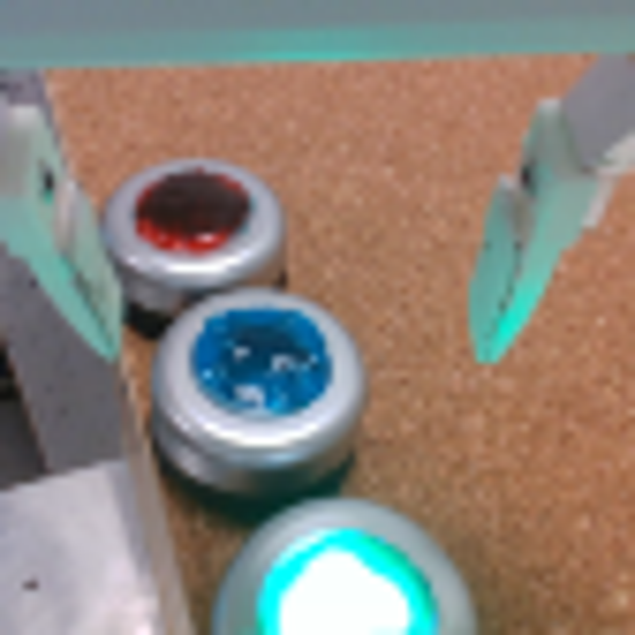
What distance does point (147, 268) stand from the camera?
0.275m

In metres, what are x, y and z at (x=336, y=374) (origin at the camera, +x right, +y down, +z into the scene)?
(0.004, 0.017, 0.245)

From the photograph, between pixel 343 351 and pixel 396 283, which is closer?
pixel 343 351

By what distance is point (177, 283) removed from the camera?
0.899 ft

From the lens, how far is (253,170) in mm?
371

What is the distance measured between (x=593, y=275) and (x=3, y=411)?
1265 millimetres

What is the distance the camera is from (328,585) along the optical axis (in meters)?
0.201

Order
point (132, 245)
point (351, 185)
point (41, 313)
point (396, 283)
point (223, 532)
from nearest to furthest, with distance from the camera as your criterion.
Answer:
point (223, 532), point (132, 245), point (396, 283), point (351, 185), point (41, 313)

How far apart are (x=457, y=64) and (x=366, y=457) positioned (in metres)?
0.263

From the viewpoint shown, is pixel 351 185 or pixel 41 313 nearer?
pixel 351 185

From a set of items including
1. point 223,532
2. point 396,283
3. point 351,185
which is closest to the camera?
point 223,532

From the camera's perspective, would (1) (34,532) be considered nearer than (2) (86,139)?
No

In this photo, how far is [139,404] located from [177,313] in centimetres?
3.4

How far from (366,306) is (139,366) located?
0.302 ft

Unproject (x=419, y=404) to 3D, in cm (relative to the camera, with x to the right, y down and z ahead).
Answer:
(3.4, 3.1, 28.9)

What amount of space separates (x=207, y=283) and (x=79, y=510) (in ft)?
1.570

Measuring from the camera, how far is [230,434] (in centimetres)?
22.9

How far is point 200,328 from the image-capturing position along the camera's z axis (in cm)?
24.9

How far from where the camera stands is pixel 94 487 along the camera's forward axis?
700 mm

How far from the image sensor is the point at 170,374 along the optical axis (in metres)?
0.240

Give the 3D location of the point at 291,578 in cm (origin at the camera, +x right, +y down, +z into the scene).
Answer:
(-0.9, 6.6, 20.2)

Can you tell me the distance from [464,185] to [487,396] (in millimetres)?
123

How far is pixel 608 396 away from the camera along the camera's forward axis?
298 millimetres
